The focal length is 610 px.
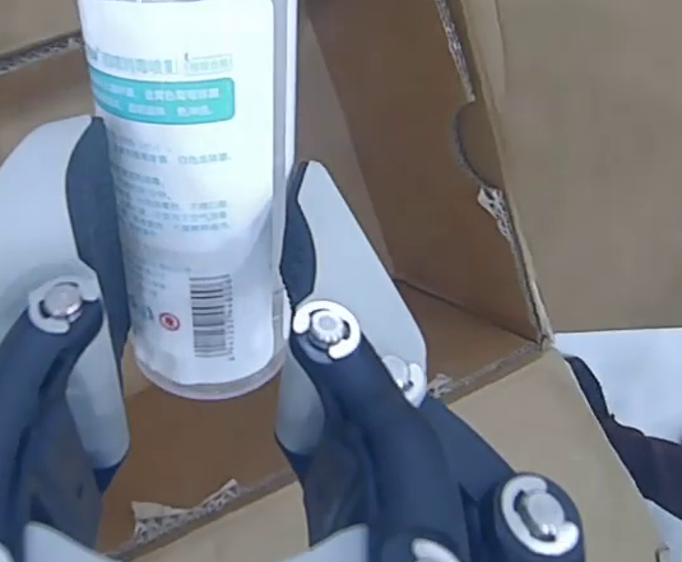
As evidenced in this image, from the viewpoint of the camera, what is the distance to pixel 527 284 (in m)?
0.361

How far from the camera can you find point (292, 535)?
31.6 cm

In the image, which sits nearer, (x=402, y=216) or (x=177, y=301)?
(x=177, y=301)

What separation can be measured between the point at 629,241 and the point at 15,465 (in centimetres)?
33.2

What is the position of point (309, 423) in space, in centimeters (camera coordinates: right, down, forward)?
(-0.5, 2.1, 9.6)

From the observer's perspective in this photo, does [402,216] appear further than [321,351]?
Yes

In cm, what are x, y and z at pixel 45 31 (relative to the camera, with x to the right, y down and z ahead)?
(-11.3, -9.7, 21.1)

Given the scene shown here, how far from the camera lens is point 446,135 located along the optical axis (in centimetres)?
36.3

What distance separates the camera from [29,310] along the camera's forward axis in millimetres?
83

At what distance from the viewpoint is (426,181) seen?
39.7 cm

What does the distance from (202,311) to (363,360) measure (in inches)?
1.75

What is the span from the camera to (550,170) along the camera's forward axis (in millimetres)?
342

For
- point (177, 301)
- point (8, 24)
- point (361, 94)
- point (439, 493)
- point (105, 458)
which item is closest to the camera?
point (439, 493)

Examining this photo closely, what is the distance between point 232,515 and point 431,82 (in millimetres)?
254

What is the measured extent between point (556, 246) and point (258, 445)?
0.195 meters

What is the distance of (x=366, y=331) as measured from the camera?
0.099 meters

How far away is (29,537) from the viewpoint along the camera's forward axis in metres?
0.063
